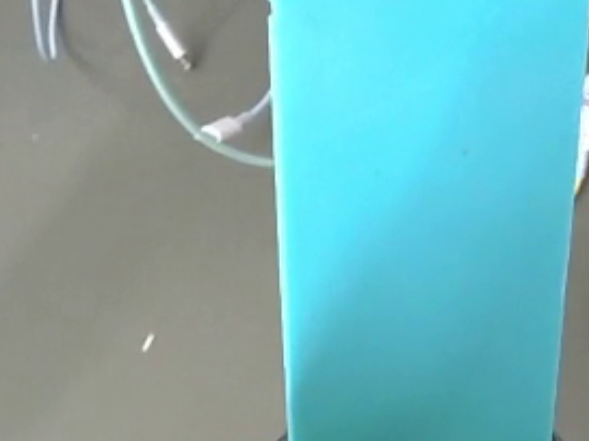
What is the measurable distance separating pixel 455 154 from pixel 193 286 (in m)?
0.292

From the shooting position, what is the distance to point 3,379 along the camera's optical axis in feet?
1.383

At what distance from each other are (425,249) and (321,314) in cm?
1.4

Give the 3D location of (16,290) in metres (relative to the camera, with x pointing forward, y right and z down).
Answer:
(0.433, -0.131, 0.035)

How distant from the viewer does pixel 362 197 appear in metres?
0.088

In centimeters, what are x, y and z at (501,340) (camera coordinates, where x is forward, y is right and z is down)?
(8.9, 2.2, 1.3)

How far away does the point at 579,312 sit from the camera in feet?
0.881

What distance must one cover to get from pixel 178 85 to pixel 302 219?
330 mm

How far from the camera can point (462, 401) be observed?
0.092 m

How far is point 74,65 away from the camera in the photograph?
18.01 inches

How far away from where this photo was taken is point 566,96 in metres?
0.082

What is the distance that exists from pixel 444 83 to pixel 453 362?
0.030m

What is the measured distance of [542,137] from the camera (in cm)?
8.3

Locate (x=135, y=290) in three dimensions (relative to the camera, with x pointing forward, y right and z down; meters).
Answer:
(0.388, -0.068, 0.032)

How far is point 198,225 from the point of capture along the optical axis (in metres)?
0.378

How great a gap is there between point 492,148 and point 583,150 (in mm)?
214

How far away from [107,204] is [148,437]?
114mm

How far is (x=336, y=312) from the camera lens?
0.302 feet
